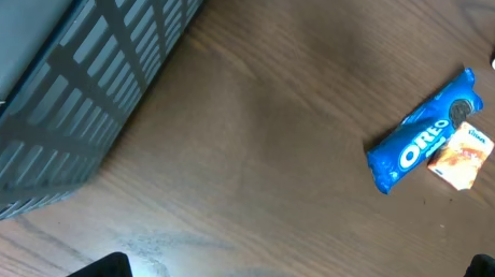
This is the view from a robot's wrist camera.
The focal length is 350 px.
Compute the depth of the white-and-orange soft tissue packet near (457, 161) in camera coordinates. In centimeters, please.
Close to 42.2 cm.
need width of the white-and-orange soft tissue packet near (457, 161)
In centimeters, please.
Maybe 5.0 cm.
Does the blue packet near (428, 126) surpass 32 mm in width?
Yes
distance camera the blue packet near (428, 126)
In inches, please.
About 16.3 in.
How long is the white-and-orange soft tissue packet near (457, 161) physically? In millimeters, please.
Around 76 mm long.
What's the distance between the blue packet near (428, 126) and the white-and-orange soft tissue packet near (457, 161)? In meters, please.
They're about 0.058 m apart.
